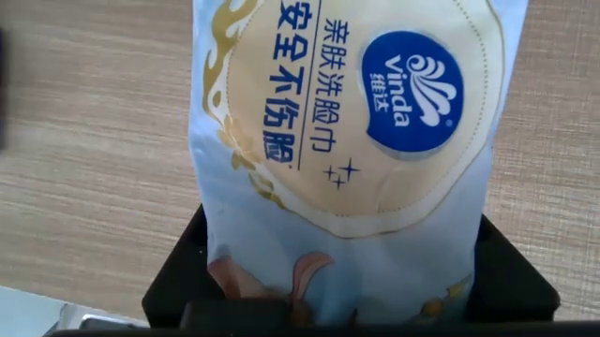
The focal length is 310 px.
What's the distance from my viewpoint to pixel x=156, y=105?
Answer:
~22.8 cm.
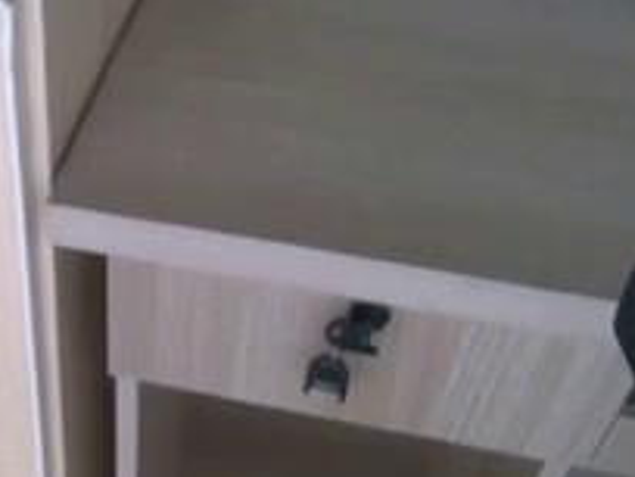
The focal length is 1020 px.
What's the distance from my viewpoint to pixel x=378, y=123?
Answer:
~58.2 cm.
